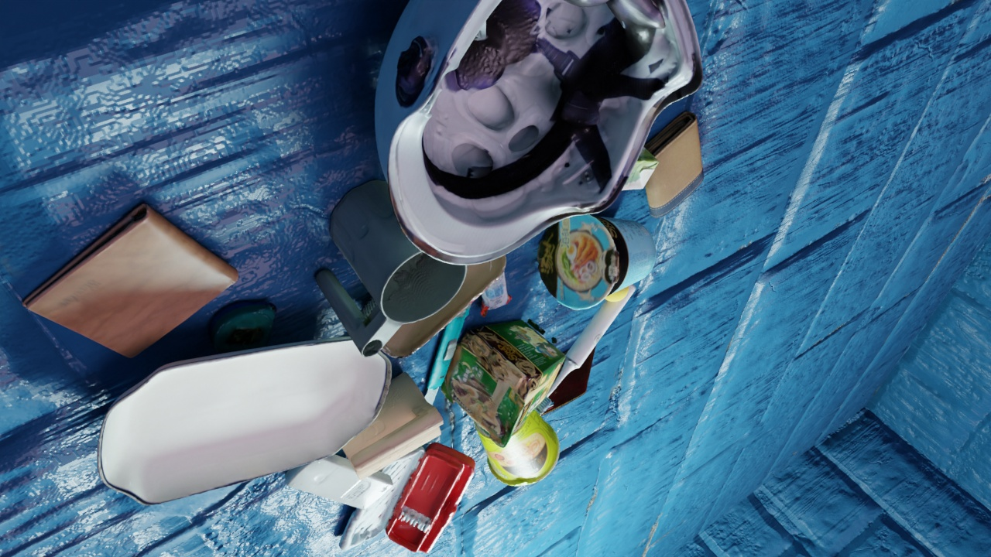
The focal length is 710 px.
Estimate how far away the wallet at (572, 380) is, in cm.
108.8
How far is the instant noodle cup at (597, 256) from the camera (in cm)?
84.1
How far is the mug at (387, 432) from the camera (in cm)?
79.0
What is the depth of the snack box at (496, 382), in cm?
88.7
